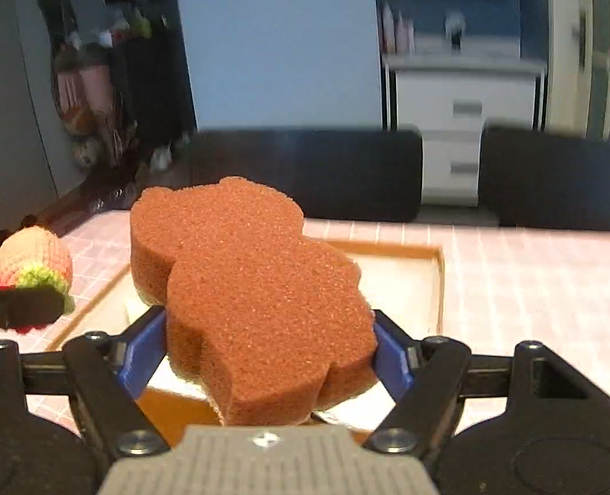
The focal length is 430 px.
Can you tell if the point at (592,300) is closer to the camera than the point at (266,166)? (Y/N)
Y
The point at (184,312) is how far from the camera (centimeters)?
11.6 cm
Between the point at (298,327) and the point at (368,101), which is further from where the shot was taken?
the point at (368,101)
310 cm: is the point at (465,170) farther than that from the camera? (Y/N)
N
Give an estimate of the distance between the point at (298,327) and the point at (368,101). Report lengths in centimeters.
181.1 cm
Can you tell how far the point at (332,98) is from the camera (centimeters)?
181.6 cm
